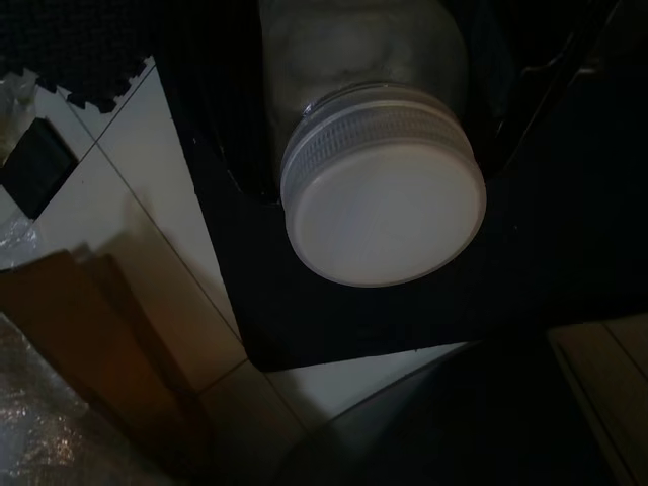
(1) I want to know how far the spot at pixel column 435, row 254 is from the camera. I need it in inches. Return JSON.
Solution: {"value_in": 2.9}
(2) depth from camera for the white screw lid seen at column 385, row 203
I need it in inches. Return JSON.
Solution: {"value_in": 2.7}
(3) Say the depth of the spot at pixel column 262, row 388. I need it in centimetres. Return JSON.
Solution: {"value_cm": 86.8}
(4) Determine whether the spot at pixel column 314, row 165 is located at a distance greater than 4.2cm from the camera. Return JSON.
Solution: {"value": true}
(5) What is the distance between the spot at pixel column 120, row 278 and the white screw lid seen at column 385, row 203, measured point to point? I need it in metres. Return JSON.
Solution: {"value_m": 0.994}
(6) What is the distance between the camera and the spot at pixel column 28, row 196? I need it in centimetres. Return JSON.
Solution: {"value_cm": 97.2}
